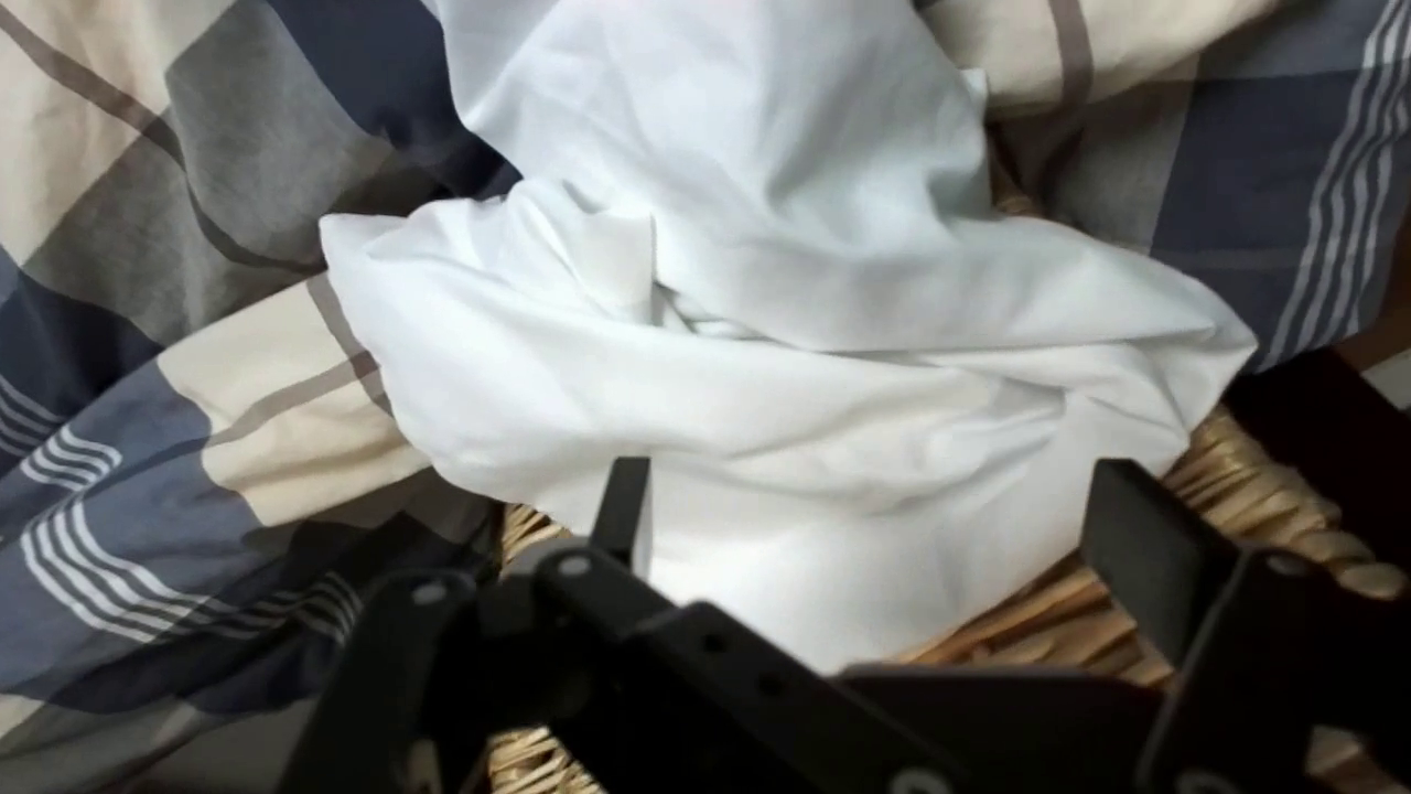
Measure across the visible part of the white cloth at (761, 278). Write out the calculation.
Actual size ~ 19.7 cm
Opposite edges: (541, 509), (959, 72)
Size in the image = sqrt((959 - 541)**2 + (509 - 72)**2) = 605 px
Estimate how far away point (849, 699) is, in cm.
8.0
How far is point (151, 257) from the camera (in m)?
0.309
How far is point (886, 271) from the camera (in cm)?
20.0
